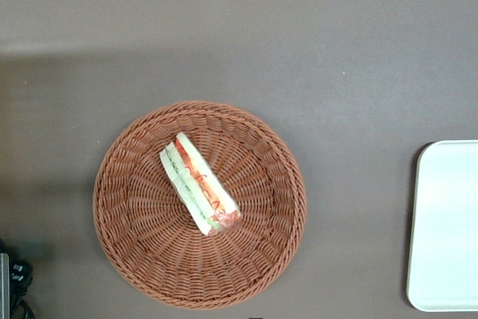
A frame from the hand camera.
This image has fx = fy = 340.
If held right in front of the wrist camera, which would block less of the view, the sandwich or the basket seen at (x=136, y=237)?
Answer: The sandwich.
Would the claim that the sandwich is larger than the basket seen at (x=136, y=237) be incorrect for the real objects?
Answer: Yes.
